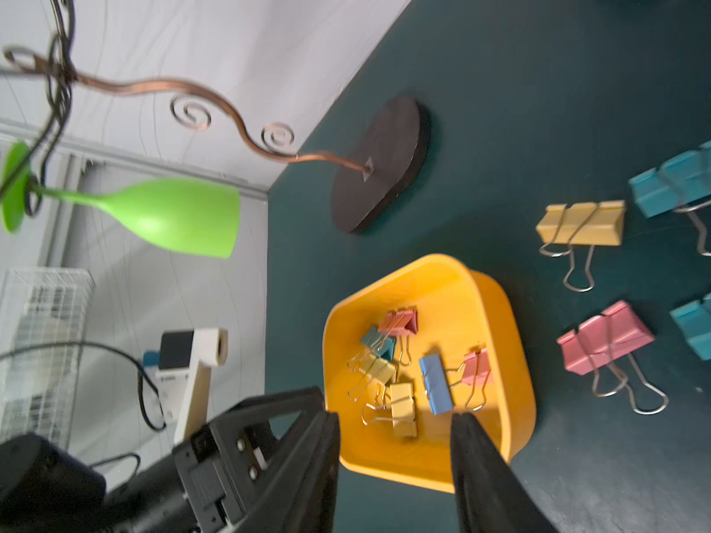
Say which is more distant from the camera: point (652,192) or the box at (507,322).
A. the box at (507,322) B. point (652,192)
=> A
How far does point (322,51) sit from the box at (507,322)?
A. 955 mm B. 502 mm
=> B
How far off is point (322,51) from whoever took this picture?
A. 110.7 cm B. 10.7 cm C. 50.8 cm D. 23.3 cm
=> C
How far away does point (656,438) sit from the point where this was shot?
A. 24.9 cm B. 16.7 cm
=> B
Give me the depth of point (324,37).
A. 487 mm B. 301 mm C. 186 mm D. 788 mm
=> A
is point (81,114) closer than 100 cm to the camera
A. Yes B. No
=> A
